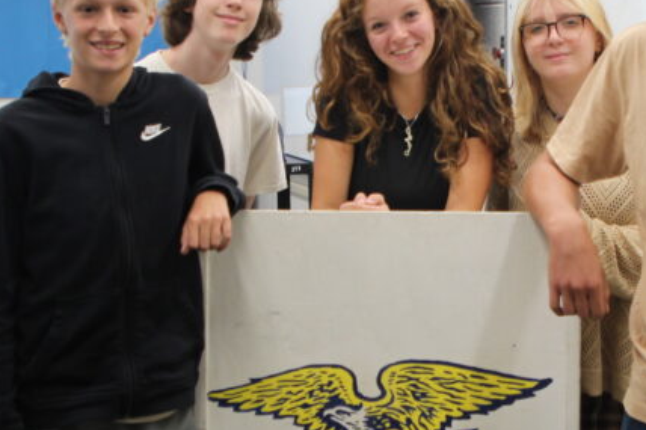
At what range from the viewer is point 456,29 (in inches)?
91.7

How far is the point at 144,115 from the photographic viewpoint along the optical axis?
2078 millimetres

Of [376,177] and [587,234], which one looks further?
[376,177]

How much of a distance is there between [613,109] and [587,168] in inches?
3.9

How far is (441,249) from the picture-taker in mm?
2106

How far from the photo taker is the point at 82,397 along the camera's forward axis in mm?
2027

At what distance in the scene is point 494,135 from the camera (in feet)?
7.49

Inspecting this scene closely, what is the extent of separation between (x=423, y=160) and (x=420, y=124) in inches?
2.6

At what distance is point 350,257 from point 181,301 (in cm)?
27

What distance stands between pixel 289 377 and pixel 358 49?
593 mm

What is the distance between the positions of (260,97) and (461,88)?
408 millimetres

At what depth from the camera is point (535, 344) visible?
6.89 feet

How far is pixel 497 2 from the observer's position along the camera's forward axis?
4172 millimetres

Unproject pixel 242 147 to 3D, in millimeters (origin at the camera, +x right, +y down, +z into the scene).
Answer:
(-140, -119, 2434)

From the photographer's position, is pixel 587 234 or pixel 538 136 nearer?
pixel 587 234

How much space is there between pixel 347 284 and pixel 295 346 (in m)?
0.13

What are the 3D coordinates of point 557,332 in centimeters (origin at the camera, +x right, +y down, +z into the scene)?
(37, 18, 210)

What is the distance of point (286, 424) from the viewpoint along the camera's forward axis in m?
2.13

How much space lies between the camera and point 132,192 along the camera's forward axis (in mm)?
2042

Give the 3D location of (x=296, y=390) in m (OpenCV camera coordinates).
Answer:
(-0.04, 0.27, 2.13)
